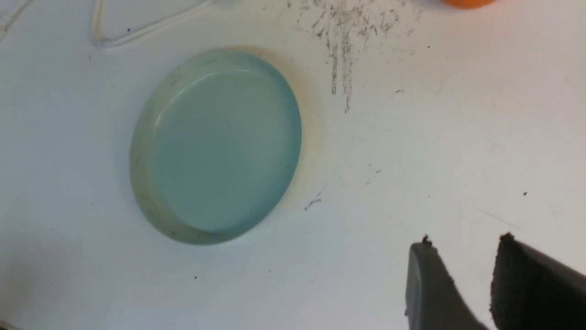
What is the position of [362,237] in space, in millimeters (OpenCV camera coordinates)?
(51, 54, 346)

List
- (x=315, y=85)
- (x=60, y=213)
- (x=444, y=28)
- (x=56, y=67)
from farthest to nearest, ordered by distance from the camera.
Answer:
1. (x=56, y=67)
2. (x=60, y=213)
3. (x=315, y=85)
4. (x=444, y=28)

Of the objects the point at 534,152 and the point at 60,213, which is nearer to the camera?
the point at 534,152

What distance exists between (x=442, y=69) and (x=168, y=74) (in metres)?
0.288

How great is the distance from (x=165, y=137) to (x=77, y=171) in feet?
0.418

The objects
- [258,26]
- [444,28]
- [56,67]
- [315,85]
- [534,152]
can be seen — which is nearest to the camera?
[534,152]

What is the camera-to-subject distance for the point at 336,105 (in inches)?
14.93

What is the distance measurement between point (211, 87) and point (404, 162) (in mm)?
213

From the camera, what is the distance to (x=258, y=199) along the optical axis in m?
0.383

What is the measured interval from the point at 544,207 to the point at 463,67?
127 mm

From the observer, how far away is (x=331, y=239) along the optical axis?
355 millimetres

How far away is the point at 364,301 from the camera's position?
33.5cm

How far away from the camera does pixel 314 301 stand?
1.146 feet

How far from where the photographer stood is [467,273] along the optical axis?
31.1cm

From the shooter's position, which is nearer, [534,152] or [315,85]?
[534,152]

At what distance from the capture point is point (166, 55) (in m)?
0.467

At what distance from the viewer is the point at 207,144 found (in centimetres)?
41.8

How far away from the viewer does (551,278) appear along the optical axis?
91mm

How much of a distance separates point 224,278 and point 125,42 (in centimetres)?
30.7

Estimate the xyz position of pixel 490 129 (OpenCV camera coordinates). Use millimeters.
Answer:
(147, -34, 327)

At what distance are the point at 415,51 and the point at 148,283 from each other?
0.335 m

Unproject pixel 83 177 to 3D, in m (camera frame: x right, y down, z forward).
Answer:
(-0.250, 0.005, 0.476)

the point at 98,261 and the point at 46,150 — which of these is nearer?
the point at 98,261
